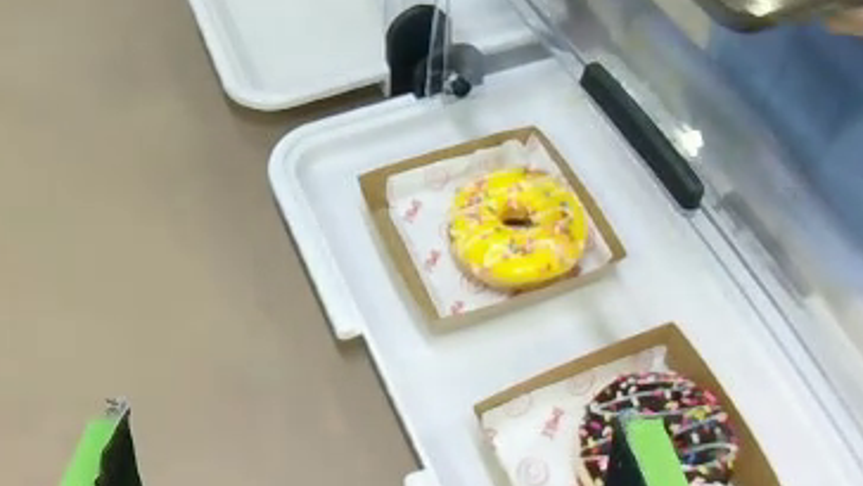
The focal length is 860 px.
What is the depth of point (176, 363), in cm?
54.0
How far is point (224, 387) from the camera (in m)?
0.526
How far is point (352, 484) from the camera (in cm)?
47.9
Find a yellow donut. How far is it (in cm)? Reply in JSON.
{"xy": [515, 221], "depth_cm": 56.0}
